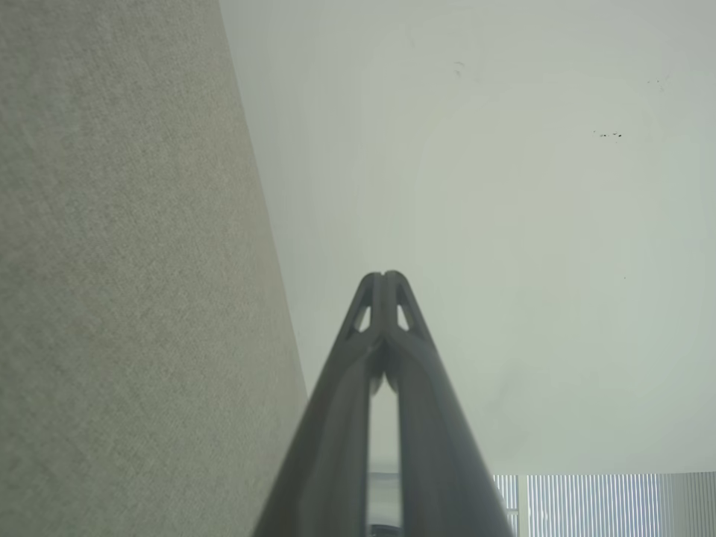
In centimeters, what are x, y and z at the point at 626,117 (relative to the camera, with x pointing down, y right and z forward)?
(-23.6, 41.7, 51.3)

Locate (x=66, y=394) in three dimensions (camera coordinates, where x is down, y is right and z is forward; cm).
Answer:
(5.3, -12.2, 16.3)

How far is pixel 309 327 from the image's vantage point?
2.816 feet

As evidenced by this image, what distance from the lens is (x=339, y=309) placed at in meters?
0.807

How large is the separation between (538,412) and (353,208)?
0.708 metres

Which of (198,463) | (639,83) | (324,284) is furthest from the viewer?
(324,284)

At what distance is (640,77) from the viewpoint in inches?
18.76

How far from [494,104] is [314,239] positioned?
1.286ft

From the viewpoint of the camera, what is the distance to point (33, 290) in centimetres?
14.7

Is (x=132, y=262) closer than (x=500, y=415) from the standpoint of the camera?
Yes

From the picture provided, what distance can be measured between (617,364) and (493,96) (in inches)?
28.10

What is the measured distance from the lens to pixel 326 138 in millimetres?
588

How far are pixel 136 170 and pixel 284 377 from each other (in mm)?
291

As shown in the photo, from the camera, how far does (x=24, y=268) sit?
14.4cm

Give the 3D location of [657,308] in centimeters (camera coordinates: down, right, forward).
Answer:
(8.9, 65.4, 72.7)

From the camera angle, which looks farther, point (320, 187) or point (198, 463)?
point (320, 187)

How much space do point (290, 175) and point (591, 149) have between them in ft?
1.646

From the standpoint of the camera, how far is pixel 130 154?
7.57 inches

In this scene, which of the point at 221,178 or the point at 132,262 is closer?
the point at 132,262

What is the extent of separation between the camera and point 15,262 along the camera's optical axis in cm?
14.0

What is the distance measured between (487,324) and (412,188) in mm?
377

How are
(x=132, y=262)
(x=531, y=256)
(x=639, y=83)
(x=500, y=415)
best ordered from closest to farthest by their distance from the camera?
(x=132, y=262) → (x=639, y=83) → (x=531, y=256) → (x=500, y=415)

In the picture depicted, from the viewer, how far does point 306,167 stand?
62.2 centimetres
